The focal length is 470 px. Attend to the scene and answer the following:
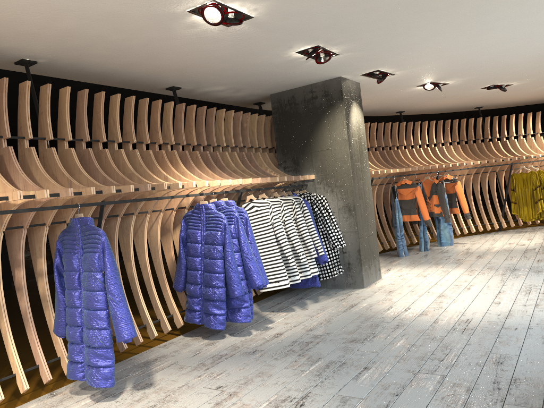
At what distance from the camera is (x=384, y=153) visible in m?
9.21

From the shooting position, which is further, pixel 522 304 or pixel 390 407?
pixel 522 304

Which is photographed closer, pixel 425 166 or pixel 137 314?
pixel 137 314

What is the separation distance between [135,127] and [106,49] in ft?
16.2

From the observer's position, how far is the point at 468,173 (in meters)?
10.0

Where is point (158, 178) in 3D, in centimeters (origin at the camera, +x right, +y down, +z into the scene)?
(-114, -18, 471)

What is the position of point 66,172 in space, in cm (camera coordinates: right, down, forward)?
(-175, -20, 401)

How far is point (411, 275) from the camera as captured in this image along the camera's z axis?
21.7ft

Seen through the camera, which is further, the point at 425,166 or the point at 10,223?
the point at 425,166

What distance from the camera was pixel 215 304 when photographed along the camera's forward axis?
180 inches

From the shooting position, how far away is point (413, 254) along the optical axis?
843 cm

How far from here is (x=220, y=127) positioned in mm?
6065

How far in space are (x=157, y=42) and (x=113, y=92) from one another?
7.46ft

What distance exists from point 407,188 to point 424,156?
1414 mm

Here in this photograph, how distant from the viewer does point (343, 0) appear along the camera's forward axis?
364 cm

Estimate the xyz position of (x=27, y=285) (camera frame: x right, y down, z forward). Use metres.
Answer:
(-5.30, 1.94, 10.21)

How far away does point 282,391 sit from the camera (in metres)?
3.22

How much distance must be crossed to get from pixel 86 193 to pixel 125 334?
1.08 metres

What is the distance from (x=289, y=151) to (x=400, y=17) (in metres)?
2.78

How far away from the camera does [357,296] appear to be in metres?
5.72

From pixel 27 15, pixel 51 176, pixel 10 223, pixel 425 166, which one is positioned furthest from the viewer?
pixel 425 166

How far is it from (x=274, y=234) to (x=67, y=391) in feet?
8.12

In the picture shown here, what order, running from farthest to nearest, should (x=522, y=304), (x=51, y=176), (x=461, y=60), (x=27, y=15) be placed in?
1. (x=461, y=60)
2. (x=522, y=304)
3. (x=51, y=176)
4. (x=27, y=15)
